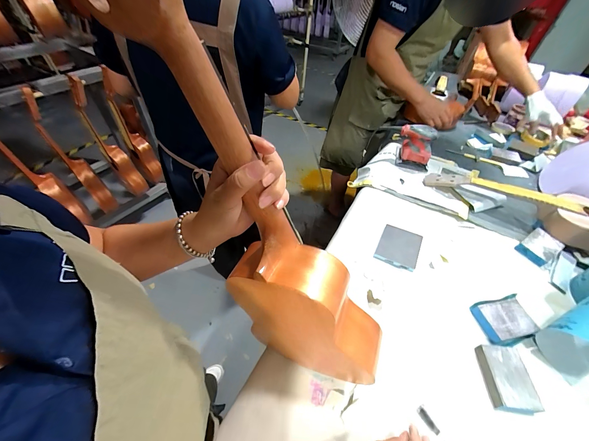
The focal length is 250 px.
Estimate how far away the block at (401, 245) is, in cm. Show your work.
Edges: (378, 241), (418, 255)
Physical size across the line of sight ≈ 10.9 cm
Apparent size = √((418 − 378)² + (255 − 241)²) = 42 px
Depth = focal length × physical size / apparent size = 250 × 10.9 / 42 = 64.9 cm
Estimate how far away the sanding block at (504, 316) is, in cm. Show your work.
Edges: (486, 300), (515, 344)
Physical size across the line of sight ≈ 10.9 cm
Apparent size = √((515 − 486)² + (344 − 300)²) = 53 px
Depth = focal length × physical size / apparent size = 250 × 10.9 / 53 = 51.4 cm
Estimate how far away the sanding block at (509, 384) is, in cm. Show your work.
Edges: (492, 345), (520, 413)
Physical size across the line of sight ≈ 13.4 cm
Apparent size = √((520 − 492)² + (413 − 345)²) = 74 px
Depth = focal length × physical size / apparent size = 250 × 13.4 / 74 = 45.3 cm
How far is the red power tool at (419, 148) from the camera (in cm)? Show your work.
Edges: (421, 124), (412, 170)
Physical size across the line of sight ≈ 15.8 cm
Apparent size = √((421 − 412)² + (170 − 124)²) = 47 px
Depth = focal length × physical size / apparent size = 250 × 15.8 / 47 = 84.0 cm
